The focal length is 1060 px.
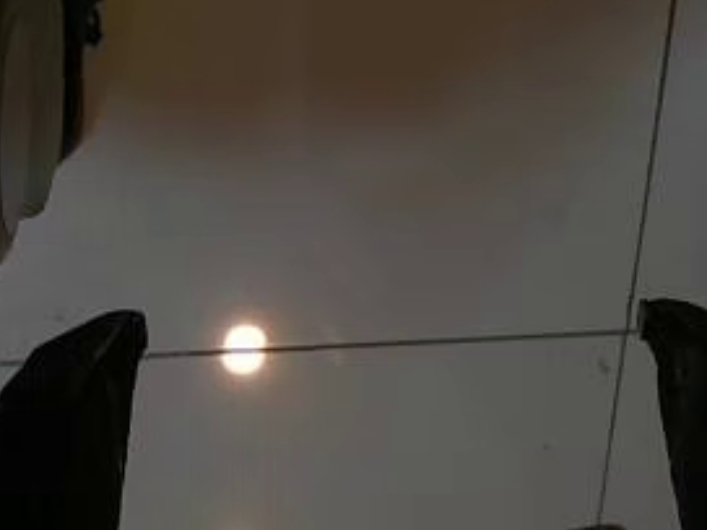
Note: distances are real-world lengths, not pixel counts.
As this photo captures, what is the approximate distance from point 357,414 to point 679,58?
30.3 cm

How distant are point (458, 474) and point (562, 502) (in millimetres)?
83

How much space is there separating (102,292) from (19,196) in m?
0.354

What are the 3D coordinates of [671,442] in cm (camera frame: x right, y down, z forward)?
(3.2, 1.8, 10.8)

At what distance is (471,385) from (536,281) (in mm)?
81

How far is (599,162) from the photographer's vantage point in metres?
0.663

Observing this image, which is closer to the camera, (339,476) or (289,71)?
(289,71)

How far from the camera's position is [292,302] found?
651mm

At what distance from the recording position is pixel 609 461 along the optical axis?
2.446 ft

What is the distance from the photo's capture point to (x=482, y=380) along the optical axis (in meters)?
0.701

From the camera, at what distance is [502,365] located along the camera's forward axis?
0.701 meters

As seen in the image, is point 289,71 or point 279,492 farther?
point 279,492

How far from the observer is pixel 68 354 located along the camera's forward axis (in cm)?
9.7

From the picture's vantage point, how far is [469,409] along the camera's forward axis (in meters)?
0.706

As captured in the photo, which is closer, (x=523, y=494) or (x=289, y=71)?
(x=289, y=71)

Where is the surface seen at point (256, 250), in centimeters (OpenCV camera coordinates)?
(-5.9, -1.0, 63.1)

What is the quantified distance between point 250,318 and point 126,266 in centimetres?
8.4

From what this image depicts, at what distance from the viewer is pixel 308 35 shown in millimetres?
585

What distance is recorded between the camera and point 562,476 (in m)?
0.741

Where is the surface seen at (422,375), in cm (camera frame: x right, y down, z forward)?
(4.4, 7.0, 68.9)

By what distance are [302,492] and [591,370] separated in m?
0.209
